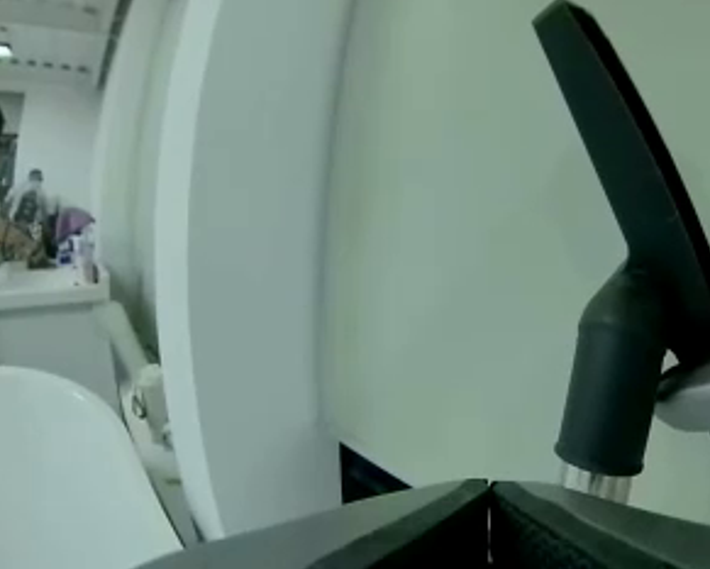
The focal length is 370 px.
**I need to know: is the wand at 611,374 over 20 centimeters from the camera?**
no

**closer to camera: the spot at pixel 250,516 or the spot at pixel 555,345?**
spot at pixel 555,345

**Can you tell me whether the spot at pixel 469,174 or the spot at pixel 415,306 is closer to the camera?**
spot at pixel 469,174

